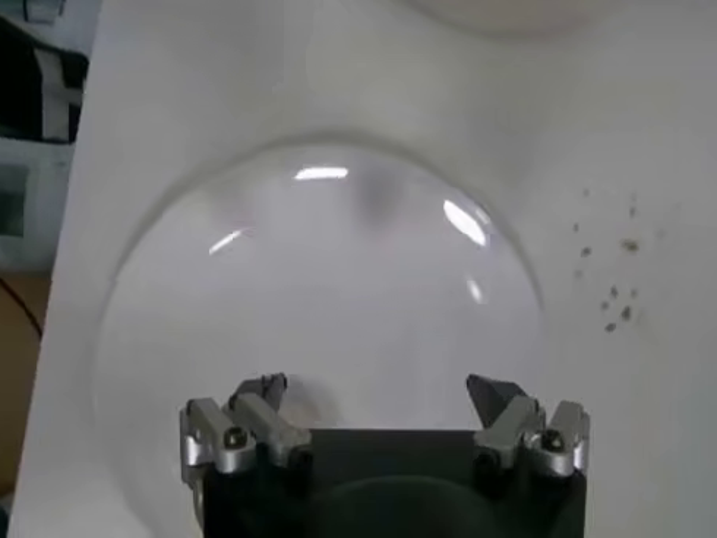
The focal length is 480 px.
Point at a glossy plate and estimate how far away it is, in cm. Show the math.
Location: (325, 269)
Endpoints: (94, 394), (503, 238)
Apparent size = √((503 - 94)² + (394 - 238)²) = 438 px
True size ≈ 30.5 cm
Distance from the camera = focal length × true size / apparent size = 480 × 30.5 / 438 = 33.4 cm
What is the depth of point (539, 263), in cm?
38.9
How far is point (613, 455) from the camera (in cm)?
38.2
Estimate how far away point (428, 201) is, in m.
0.358
